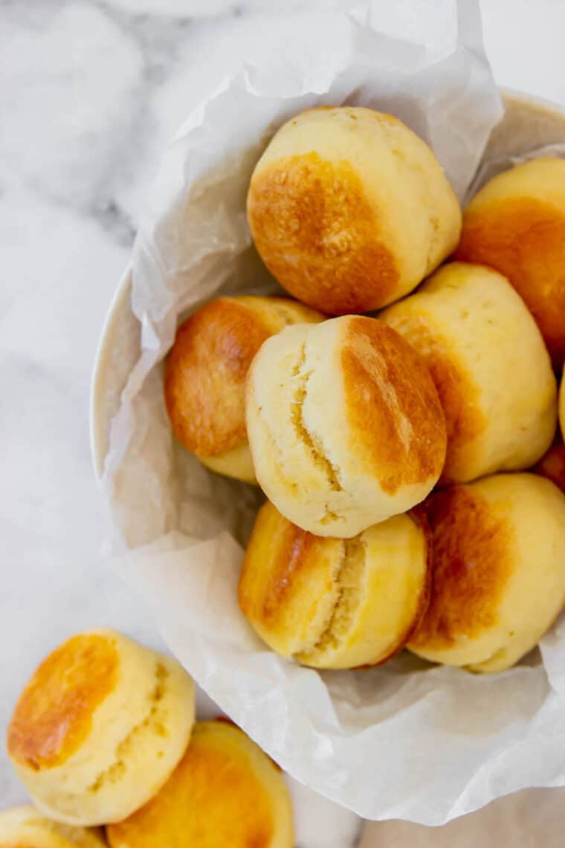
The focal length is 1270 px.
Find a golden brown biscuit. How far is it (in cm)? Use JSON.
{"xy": [342, 424], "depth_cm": 34.3}
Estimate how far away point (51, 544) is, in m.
0.483
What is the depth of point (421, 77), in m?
0.394
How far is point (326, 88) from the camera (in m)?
0.389
